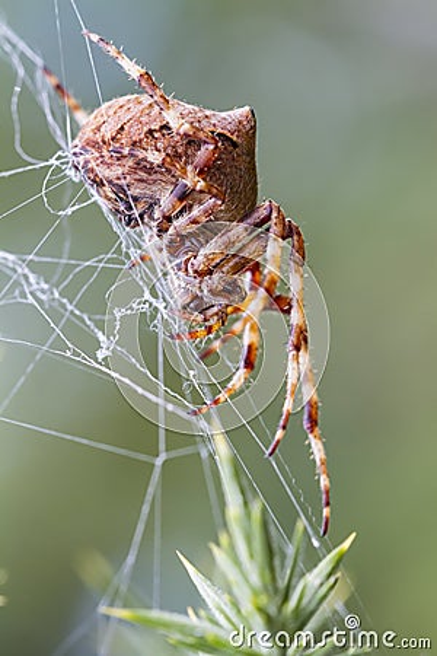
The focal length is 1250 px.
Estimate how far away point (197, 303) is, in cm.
7.0
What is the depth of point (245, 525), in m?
0.042
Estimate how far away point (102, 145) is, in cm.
6.8
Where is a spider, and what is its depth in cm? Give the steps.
Location: (193, 194)
Opposite edges: (88, 32), (328, 522)
Apparent size = sqrt((328 - 88)**2 + (522 - 32)**2) = 546 px
True size ~ 3.0 cm
Distance from the camera = focal length * true size / apparent size = 1250 * 3.0 / 546 = 6.9 cm
